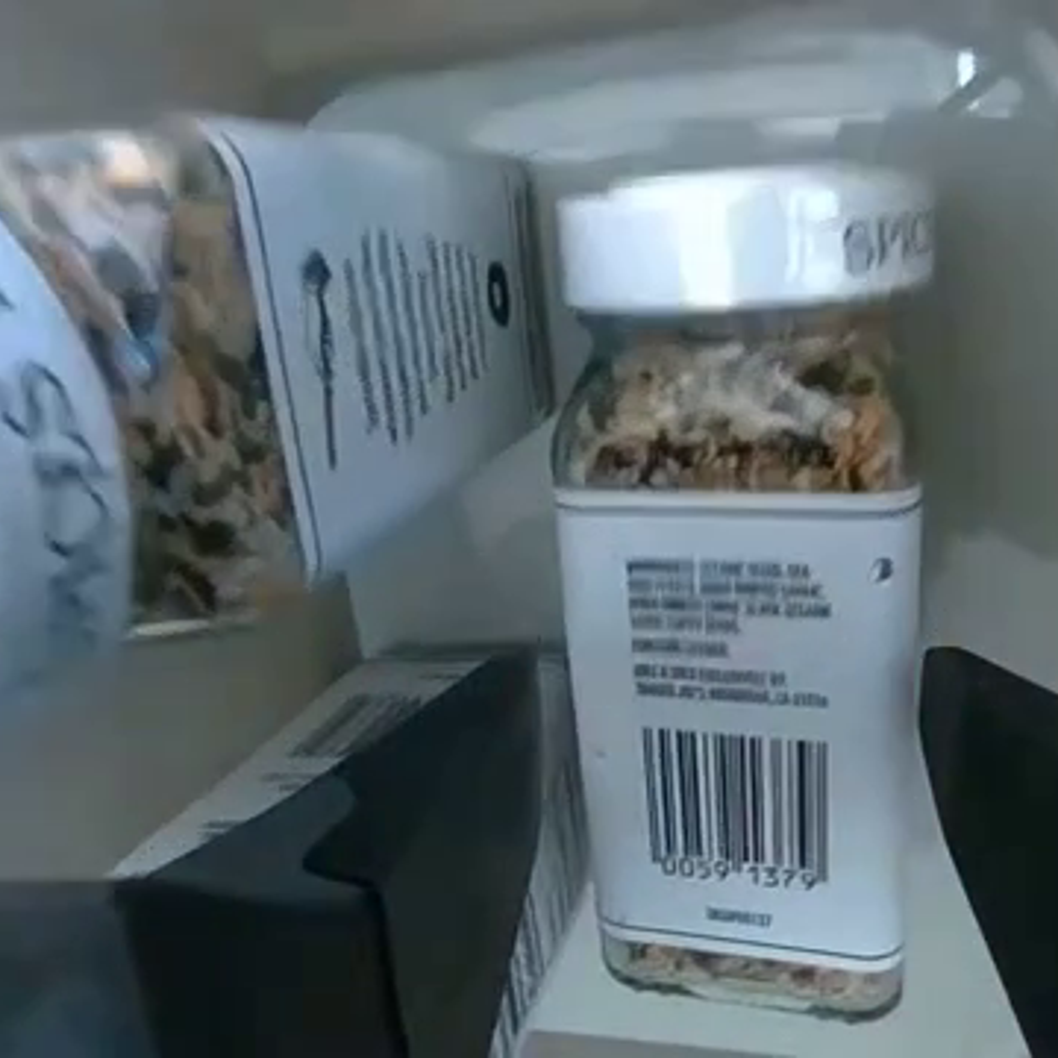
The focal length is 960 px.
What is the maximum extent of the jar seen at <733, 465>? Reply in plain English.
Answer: My estimate is 9.5 cm.
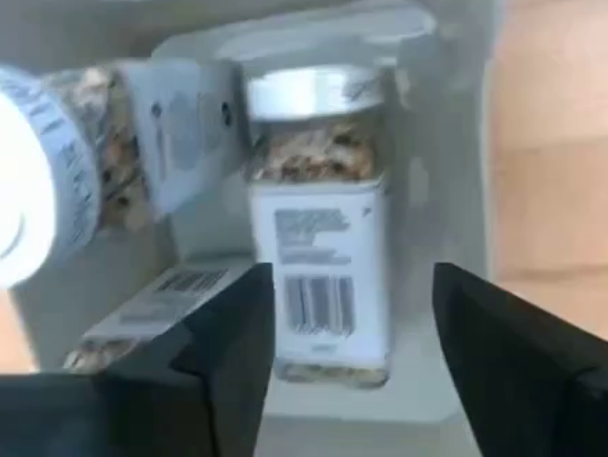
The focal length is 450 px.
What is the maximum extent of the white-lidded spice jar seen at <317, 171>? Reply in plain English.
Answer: My estimate is 9.9 cm.
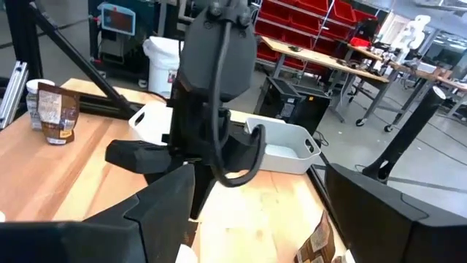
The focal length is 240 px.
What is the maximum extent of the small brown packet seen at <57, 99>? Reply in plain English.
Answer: My estimate is 11.9 cm.
